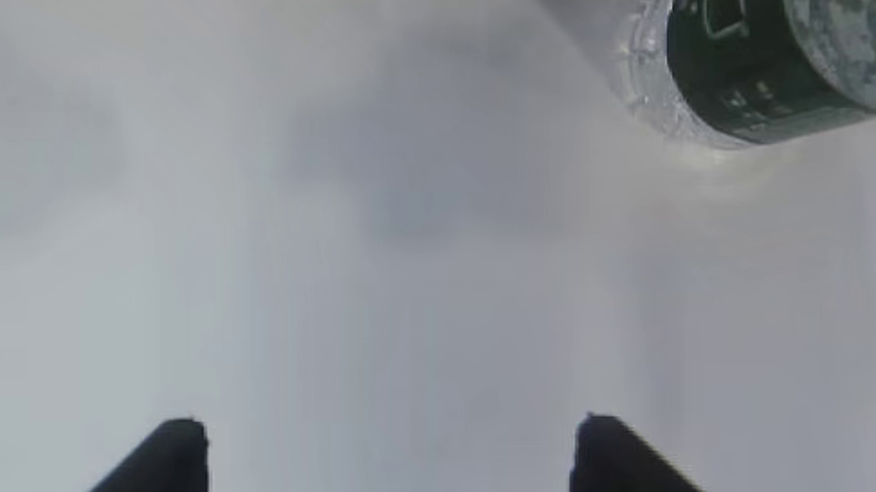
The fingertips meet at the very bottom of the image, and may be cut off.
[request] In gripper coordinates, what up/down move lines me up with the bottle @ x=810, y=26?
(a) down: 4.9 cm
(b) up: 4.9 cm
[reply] b
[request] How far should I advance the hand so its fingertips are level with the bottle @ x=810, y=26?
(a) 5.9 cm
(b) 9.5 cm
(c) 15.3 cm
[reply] b
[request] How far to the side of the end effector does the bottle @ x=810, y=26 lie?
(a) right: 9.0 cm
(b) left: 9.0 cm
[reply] a
